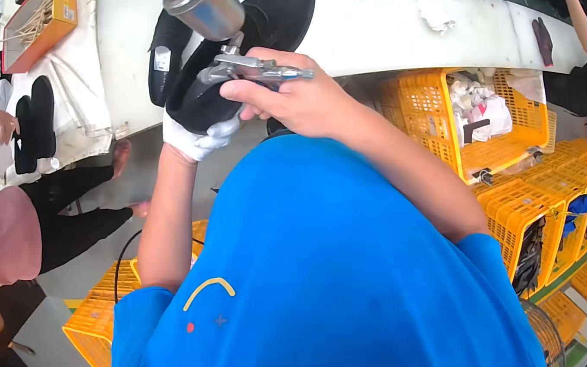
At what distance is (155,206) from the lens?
35.8 cm

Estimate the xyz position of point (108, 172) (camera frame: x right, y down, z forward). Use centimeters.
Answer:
(-99.7, -6.8, 117.2)

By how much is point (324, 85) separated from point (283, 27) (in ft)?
0.424

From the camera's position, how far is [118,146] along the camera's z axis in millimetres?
1203

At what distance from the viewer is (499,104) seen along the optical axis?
2.850 ft

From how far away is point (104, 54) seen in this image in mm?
459

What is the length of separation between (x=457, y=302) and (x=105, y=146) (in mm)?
763

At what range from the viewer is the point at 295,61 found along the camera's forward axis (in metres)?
0.219

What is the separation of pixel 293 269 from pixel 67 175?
1.484 m

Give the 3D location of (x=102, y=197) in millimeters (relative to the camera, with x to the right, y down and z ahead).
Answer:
(-1027, 64, 1143)

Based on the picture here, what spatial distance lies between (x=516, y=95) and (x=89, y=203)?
2.174 metres

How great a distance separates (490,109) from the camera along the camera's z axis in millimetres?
892

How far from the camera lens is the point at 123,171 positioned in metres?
1.219

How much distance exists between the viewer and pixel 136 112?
21.54 inches

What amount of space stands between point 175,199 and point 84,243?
0.989 meters

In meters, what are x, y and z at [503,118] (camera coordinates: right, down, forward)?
(0.929, -0.299, 0.875)

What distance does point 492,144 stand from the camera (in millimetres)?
935

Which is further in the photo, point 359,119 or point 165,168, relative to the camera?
point 165,168

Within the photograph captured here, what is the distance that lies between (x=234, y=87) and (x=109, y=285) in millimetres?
1541
